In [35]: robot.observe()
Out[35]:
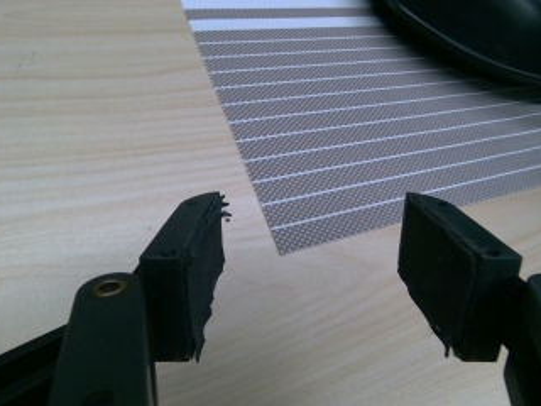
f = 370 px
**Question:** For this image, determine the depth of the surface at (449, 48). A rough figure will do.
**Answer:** Estimated at 23 cm.

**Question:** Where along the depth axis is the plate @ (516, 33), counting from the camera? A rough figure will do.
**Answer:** Somewhere near 29 cm.

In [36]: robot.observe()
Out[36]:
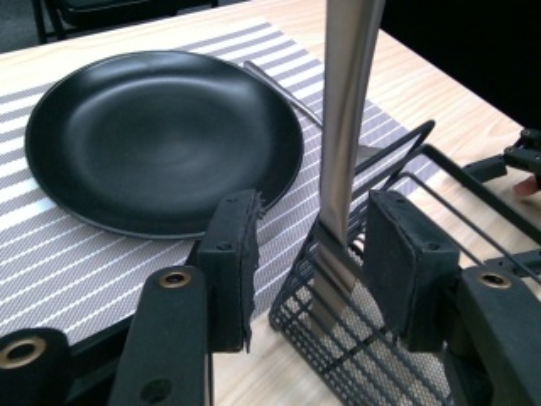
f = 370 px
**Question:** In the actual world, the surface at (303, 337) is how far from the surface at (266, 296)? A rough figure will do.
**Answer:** Close to 4 cm.

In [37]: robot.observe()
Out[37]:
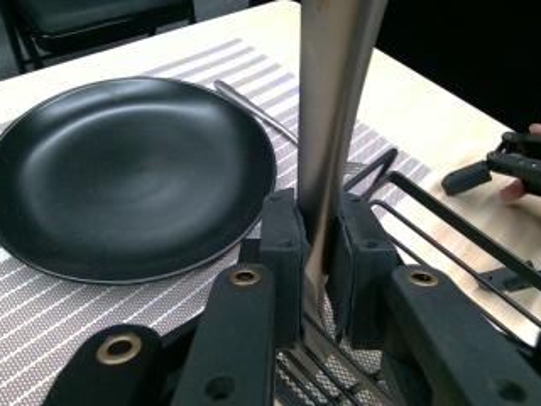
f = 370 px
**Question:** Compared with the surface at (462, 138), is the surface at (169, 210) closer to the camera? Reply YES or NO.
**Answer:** YES.

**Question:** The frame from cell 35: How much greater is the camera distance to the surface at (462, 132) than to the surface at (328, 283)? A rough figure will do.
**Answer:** 7 cm, approximately.

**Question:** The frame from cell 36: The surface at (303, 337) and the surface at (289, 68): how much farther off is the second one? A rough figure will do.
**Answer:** 19 cm more distance.

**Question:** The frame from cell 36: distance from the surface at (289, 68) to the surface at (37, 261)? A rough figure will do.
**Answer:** It comes to 31 cm.

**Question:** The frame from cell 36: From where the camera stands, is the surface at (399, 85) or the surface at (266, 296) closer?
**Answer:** The surface at (266, 296) is the nearer one.

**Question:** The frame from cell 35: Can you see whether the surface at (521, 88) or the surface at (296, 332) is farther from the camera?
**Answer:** It's the surface at (521, 88).

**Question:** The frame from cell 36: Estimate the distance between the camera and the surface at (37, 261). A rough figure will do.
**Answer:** 24 cm from the camera.

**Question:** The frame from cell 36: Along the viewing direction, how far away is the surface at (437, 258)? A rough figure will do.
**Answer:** It's about 7 cm away.

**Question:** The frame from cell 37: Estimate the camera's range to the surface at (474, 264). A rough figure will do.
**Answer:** It's 29 cm away.

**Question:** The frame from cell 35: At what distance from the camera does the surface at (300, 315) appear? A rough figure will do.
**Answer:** Depth: 15 cm.

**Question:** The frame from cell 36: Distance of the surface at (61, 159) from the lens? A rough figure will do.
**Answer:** 28 cm or so.

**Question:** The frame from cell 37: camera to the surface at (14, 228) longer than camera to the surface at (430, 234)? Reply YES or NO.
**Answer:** NO.

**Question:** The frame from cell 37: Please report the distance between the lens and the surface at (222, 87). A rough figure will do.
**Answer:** That's 39 cm.

